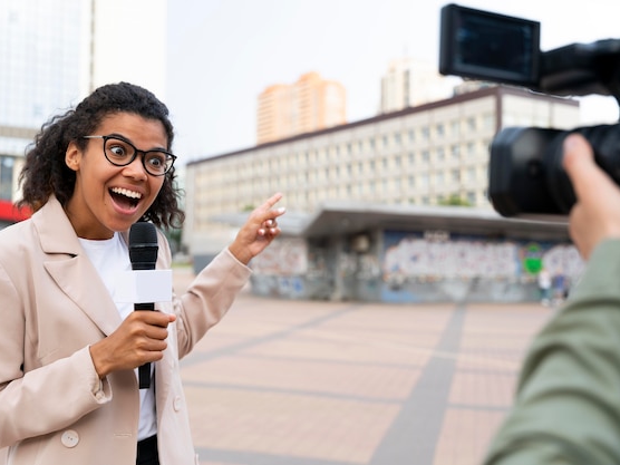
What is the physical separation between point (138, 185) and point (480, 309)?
59.8 ft

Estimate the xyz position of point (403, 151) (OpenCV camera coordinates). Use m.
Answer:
(9.05, -7.91, 62.30)

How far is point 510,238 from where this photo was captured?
70.7 feet

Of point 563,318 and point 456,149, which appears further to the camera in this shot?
point 456,149

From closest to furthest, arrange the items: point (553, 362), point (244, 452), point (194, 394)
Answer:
point (553, 362)
point (244, 452)
point (194, 394)

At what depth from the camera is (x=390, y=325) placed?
1409cm

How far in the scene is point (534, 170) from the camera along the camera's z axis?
89 centimetres

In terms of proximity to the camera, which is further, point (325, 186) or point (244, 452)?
point (325, 186)

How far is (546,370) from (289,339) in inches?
432

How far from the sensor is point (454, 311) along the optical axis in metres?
17.9

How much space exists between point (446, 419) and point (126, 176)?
491cm

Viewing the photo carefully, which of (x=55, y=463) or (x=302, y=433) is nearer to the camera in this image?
(x=55, y=463)

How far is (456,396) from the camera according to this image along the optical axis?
6903mm

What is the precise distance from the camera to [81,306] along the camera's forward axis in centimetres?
156

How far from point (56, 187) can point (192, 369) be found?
22.2 feet

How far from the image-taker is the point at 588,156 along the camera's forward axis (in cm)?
73

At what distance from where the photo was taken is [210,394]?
6734 mm

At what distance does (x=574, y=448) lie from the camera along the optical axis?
55 cm

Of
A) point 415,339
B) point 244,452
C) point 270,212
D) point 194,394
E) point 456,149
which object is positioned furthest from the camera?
point 456,149

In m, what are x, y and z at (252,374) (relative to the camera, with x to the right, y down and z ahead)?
(-0.71, 1.76, 7.93)

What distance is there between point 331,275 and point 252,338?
1056cm

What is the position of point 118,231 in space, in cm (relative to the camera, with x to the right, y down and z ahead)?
(-52, 0, 174)

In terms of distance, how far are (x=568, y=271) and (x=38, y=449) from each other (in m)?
22.8
